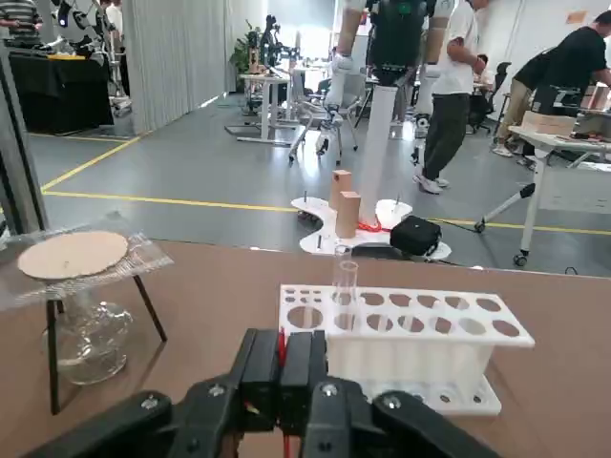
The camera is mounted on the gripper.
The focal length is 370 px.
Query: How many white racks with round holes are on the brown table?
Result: There is one white rack with round holes on the table.
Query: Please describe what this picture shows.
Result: The picture shows a black gripper over a brown tabletop holding laboratory items, with a robot, office furniture and several people in the workspace behind it.
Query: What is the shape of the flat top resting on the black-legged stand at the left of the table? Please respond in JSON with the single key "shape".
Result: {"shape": "round"}
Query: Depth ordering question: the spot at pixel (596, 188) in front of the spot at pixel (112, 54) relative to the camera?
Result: Yes.
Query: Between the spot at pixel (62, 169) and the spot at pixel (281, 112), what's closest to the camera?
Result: spot at pixel (62, 169)
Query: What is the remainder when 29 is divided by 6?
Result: The remainder is 5.
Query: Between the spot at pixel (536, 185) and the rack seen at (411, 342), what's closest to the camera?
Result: rack seen at (411, 342)
